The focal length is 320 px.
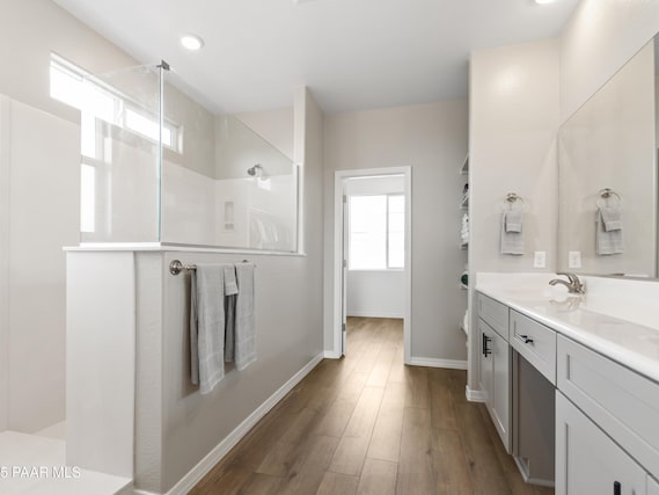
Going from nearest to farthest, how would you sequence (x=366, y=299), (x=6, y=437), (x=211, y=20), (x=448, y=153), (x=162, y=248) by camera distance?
(x=162, y=248)
(x=6, y=437)
(x=211, y=20)
(x=448, y=153)
(x=366, y=299)

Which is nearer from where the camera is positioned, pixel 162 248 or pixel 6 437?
pixel 162 248

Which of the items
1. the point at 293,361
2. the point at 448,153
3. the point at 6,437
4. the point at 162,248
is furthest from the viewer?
the point at 448,153

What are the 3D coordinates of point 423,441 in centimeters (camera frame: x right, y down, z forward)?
(56, 115, 190)

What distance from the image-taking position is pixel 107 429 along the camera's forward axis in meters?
1.43

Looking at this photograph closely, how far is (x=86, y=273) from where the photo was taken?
150 cm

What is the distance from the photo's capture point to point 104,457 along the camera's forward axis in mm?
1429

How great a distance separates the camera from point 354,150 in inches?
141

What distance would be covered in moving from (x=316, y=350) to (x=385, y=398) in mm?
1055

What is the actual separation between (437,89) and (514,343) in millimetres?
2499

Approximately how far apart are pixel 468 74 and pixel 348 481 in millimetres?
3085

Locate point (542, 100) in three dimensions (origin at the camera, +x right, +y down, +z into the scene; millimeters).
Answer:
(1590, -1095, 2372)

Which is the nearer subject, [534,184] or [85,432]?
[85,432]

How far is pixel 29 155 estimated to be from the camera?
1949 millimetres

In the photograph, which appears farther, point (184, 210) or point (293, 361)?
point (293, 361)

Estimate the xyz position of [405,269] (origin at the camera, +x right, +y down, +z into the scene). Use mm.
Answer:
(800, 231, 3347)

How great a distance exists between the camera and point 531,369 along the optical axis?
1550mm

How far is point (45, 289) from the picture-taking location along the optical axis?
79.5 inches

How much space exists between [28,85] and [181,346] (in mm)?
1893

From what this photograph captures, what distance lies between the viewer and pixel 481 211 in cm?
247

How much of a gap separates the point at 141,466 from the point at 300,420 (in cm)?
101

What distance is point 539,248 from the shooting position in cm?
235

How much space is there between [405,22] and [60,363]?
3.20 meters
